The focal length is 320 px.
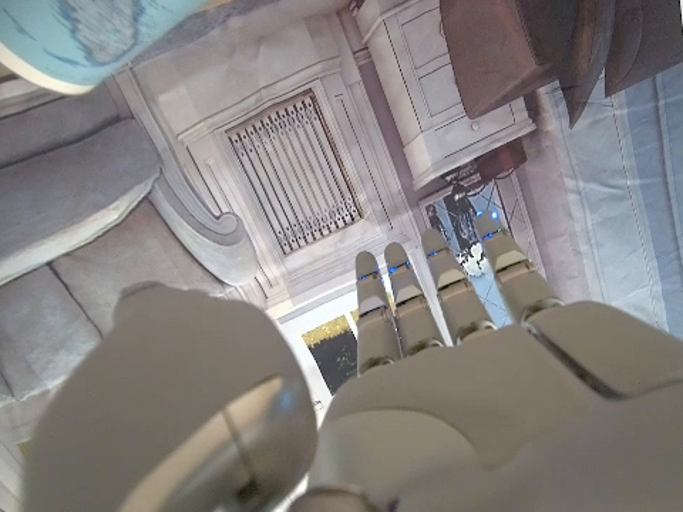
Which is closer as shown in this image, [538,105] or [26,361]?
[538,105]

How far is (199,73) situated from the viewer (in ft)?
1.513

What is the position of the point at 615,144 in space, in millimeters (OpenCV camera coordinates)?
(446, -168, 469)

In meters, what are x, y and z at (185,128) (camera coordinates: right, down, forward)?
(-0.213, -0.162, 0.476)

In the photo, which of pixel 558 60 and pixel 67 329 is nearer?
pixel 558 60

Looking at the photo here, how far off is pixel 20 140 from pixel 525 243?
0.730 m

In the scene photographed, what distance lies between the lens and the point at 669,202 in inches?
18.97

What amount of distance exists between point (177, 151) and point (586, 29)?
623mm

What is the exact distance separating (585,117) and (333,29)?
0.404 m

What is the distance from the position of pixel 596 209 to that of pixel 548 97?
189mm

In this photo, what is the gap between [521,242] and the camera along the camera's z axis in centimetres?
49.0

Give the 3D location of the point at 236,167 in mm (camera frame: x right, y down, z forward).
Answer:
(-147, -117, 484)

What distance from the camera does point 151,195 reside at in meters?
0.493

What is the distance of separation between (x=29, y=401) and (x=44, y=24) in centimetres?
58.0

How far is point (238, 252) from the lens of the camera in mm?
506

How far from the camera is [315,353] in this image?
0.535 meters

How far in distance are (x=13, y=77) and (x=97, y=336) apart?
0.326 meters

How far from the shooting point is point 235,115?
1.543ft

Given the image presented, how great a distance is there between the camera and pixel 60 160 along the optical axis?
18.99 inches

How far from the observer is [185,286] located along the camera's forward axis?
0.521 m
